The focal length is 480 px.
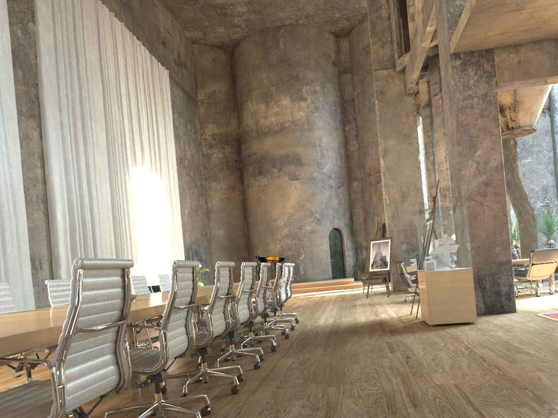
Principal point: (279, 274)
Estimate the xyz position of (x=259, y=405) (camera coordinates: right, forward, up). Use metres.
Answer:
(-0.14, 3.29, -0.91)

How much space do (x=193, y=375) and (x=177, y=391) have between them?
20 cm

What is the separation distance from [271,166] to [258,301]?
16583 millimetres

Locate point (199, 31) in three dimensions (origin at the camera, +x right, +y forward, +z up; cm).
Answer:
(-345, 2069, 1049)

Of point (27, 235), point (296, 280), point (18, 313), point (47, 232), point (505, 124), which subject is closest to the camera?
point (18, 313)

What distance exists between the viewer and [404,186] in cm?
1391

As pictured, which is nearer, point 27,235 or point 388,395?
point 388,395

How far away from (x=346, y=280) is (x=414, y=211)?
5486mm

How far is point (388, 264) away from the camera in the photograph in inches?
483

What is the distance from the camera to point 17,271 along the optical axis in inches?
352

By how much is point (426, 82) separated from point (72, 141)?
10.4m

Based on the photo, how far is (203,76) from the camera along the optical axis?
21.9 m

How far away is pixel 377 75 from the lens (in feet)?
45.8

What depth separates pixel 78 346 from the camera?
1890mm

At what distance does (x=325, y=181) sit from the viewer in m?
21.1

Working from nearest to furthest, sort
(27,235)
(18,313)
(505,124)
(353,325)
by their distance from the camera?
(18,313) < (353,325) < (27,235) < (505,124)

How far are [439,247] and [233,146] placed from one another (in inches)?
542

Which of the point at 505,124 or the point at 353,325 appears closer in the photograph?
the point at 353,325

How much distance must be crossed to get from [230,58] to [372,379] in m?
22.5

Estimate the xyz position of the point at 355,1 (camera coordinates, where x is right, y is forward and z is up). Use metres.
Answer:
(3.12, 19.48, 11.07)

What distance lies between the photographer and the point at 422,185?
544 inches

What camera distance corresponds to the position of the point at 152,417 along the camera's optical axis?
3.23 meters

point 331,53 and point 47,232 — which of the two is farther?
point 331,53
